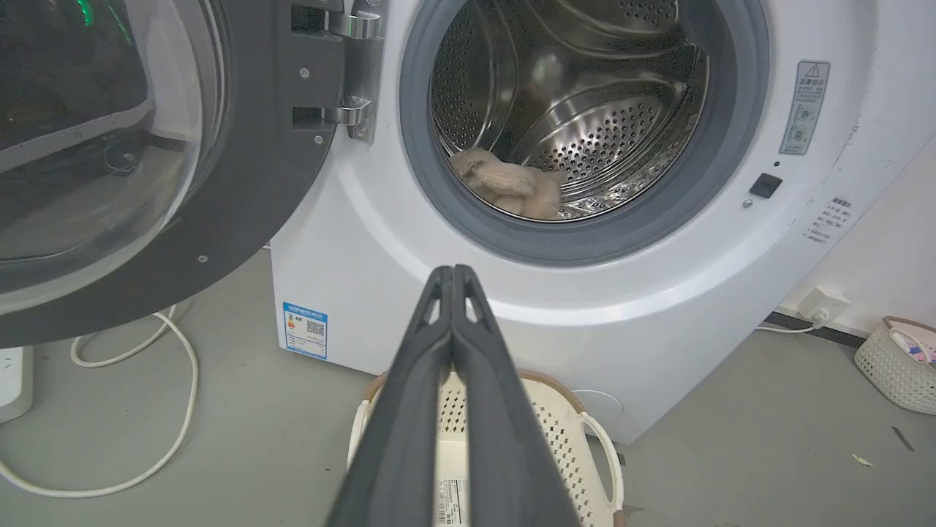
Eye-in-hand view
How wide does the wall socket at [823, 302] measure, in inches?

Looks like 4.6 inches.

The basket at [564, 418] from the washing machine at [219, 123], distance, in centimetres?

Approximately 53.9 centimetres.

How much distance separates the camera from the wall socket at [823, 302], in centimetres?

I'd estimate 108.2 centimetres.

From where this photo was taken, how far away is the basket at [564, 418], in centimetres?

It's 53.3 centimetres away.

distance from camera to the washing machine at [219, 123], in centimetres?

It's roughly 28.8 centimetres from the lens.

